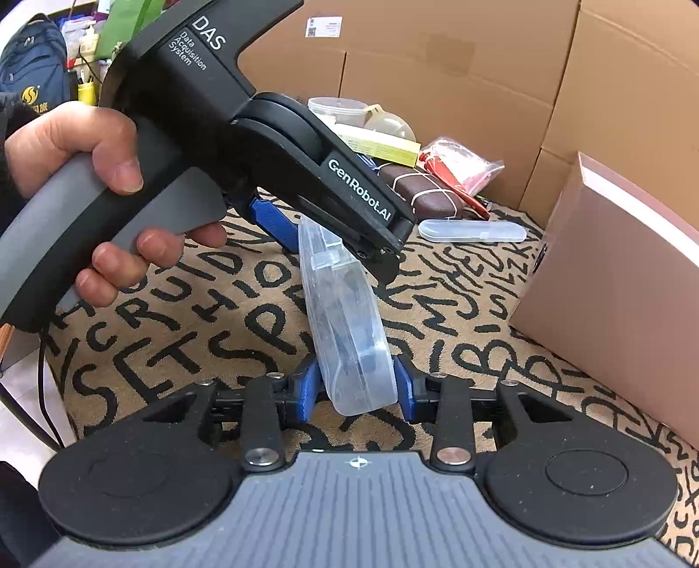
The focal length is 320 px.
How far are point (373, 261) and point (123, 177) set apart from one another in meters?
0.116

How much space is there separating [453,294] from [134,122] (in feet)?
0.761

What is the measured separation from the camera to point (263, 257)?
24.0 centimetres

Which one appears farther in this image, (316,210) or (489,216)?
(489,216)

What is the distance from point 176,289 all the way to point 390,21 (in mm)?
485

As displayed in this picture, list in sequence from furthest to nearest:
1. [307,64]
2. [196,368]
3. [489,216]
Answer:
[307,64] → [489,216] → [196,368]

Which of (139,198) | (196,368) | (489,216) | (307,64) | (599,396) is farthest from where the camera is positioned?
(307,64)

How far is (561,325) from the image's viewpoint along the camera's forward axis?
0.657 feet

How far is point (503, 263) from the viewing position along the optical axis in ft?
0.994

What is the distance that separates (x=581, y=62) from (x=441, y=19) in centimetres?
20.7

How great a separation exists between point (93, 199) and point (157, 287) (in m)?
0.105

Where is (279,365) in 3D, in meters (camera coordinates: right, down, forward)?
(-0.042, 0.044, 0.164)

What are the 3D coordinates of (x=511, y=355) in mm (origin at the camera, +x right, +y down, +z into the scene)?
(104, 50, 203)

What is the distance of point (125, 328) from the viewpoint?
15.7 centimetres

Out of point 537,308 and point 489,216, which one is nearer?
point 537,308

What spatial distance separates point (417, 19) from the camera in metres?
0.366

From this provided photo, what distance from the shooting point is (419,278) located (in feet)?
0.833

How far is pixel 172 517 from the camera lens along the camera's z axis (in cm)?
3.5

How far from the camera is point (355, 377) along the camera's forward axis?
11.2 centimetres

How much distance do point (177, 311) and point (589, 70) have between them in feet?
1.670

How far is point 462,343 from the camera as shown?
7.98 inches

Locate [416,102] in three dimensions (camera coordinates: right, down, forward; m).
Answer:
(0.087, -0.273, 0.437)

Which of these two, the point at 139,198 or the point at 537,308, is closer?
the point at 139,198
